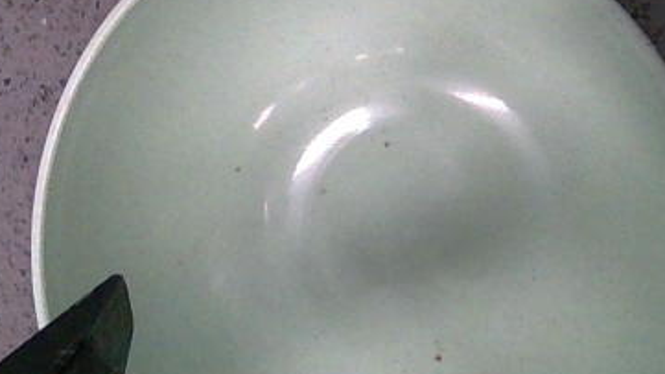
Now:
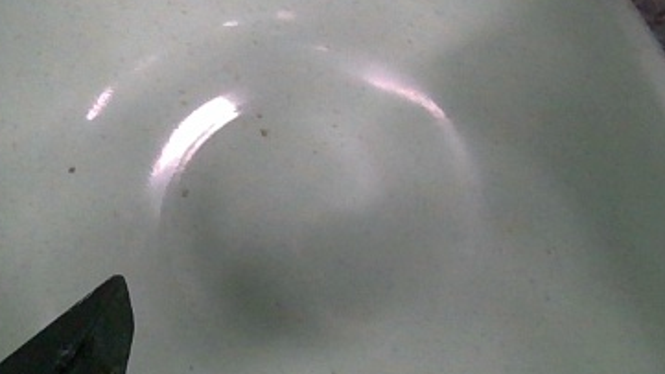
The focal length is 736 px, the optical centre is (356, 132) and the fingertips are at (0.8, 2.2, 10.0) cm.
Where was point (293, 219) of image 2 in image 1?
[407, 212]
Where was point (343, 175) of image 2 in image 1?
[448, 177]
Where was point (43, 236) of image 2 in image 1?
[215, 220]
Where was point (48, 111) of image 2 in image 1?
[225, 122]
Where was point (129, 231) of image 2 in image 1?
[280, 219]
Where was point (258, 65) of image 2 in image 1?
[383, 89]
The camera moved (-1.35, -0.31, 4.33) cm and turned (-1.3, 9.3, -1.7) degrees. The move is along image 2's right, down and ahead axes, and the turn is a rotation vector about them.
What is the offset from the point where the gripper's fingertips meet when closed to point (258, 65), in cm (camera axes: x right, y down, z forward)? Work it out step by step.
Match in image 1: (383, 89)
Lens distortion: small
Without the rotation = (383, 89) rotated by (1.3, -9.3, 1.7) degrees = (265, 71)
Parallax in x = 265 − 258 = 7 px, too small to triangulate
Depth by eye ≈ 13.6 cm
Right of the camera = (x − centre x) × depth ÷ focal length = (258 − 356) × 13.6 ÷ 736 = -1.8 cm
Down from the camera = (y − centre y) × depth ÷ focal length = (65 − 132) × 13.6 ÷ 736 = -1.2 cm
From the fingertips = (right, down, depth) − fingertips = (-1.8, -1.2, 13.6) − (0.8, 2.2, 10.0) = (-2.6, -3.4, 3.6) cm
Between the fingers? no
